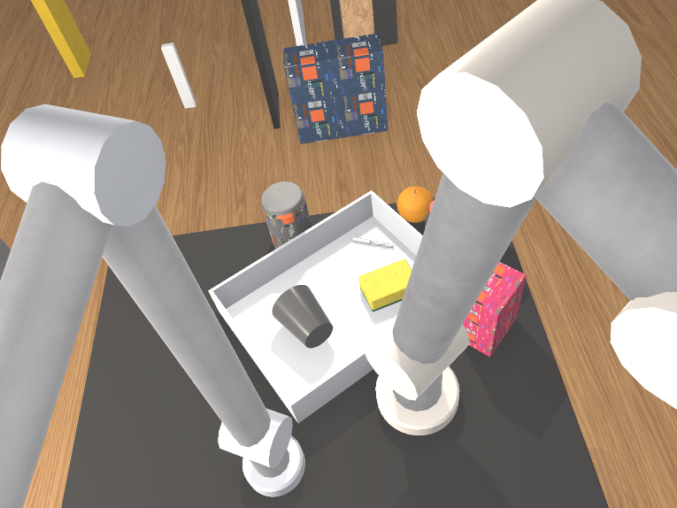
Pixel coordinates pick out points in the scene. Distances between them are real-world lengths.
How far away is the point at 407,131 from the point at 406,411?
80.66 inches

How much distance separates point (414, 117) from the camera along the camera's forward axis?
2.884m

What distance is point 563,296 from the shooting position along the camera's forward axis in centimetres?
216.9

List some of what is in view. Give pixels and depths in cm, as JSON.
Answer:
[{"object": "box", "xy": [495, 309], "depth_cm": 95.3}, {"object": "jar", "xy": [285, 211], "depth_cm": 113.9}, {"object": "cup", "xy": [303, 316], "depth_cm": 106.1}, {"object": "sponge", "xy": [385, 284], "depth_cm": 113.0}]

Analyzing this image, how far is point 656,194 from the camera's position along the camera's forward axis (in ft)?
1.289

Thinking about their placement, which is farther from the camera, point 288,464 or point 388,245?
point 388,245

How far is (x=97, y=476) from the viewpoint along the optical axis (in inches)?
39.54

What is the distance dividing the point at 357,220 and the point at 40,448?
0.928 metres

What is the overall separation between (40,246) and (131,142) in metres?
0.093

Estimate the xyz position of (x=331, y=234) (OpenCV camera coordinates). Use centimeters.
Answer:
(-1.5, -4.1, 124.4)

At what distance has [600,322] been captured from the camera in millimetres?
2088

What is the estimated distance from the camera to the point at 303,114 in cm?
271.6

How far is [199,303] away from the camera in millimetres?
570

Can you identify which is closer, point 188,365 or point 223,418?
point 188,365

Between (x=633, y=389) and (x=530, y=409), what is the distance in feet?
3.767

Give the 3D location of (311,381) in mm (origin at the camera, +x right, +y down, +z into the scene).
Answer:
(-49, 233, 1065)

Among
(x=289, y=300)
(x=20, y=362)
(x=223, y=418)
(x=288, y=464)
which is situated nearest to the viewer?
(x=20, y=362)

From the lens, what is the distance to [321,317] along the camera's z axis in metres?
1.065
